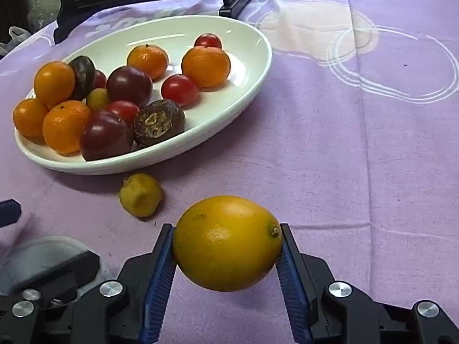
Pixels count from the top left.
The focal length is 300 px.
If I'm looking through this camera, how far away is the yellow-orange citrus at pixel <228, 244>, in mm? Close to 98 mm.
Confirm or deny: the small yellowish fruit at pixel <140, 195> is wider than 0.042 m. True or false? False.
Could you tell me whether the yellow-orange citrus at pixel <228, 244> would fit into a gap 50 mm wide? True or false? True.
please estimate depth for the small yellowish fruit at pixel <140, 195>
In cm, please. 17.9 cm, roughly.
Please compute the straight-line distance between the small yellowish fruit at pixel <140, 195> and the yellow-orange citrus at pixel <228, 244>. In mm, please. About 96 mm apart.
